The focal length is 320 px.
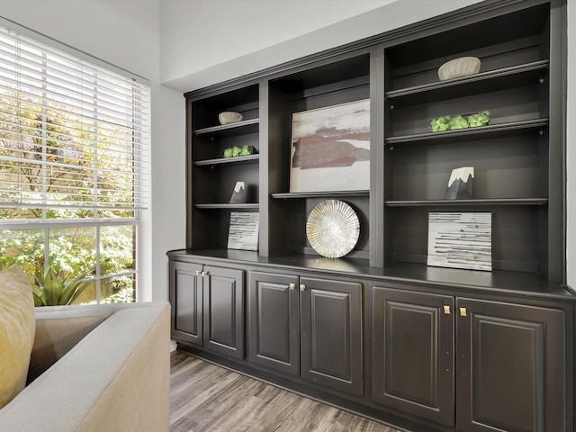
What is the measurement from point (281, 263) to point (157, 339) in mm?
1252

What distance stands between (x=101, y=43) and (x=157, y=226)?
143 cm

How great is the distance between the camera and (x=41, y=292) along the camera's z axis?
5.23ft

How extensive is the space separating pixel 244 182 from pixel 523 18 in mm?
2212

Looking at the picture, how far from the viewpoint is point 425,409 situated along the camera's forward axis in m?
1.72

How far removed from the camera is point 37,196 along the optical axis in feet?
6.68

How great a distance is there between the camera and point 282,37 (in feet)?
6.88

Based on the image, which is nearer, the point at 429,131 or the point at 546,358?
the point at 546,358

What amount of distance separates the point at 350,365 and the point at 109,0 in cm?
305

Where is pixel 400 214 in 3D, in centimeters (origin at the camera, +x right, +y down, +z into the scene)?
(81, -1, 231)

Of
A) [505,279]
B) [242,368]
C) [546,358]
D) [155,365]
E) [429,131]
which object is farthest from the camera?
[242,368]

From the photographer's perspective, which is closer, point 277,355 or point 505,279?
point 505,279

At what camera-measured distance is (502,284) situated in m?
1.60

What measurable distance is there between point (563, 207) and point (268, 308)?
1.79 m

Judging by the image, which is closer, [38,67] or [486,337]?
[486,337]

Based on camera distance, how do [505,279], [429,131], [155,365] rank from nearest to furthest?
[155,365] → [505,279] → [429,131]

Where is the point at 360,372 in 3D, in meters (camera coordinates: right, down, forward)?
(0.43, 0.93, 1.92)

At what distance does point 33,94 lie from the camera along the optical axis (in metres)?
1.99

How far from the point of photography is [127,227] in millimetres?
2678

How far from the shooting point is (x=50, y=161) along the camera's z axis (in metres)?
2.09

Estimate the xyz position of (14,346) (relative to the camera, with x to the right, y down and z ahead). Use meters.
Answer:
(-0.64, 0.31, 0.76)

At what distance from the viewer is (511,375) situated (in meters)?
1.52

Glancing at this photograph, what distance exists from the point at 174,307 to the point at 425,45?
2755 millimetres
